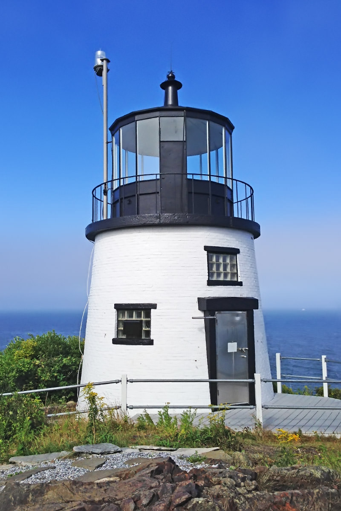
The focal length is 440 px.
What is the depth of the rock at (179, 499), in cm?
410.2
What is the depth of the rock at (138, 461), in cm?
562.1
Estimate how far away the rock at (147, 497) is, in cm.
412.5
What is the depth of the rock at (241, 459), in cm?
550.4
